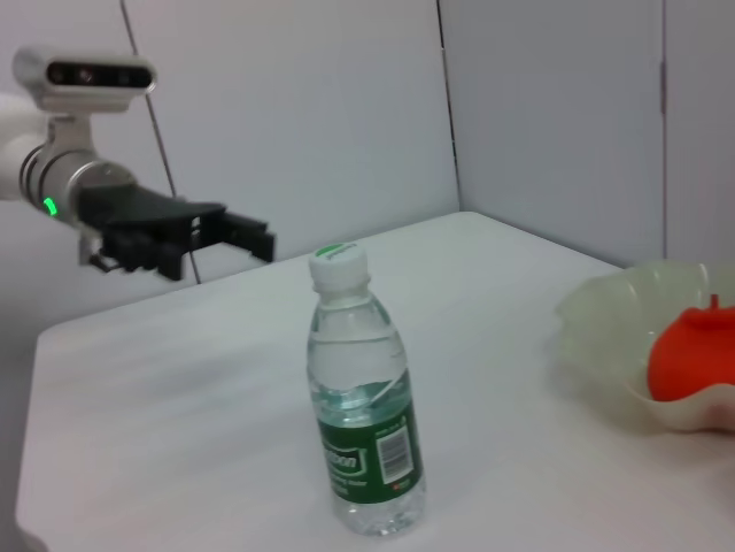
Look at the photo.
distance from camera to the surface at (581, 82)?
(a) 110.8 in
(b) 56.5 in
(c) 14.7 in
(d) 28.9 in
(d)
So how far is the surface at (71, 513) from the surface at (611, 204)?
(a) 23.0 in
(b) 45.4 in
(a)
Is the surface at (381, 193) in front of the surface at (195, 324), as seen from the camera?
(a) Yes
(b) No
(b)
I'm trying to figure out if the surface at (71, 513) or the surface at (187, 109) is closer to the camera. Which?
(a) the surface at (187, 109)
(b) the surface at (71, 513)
(b)
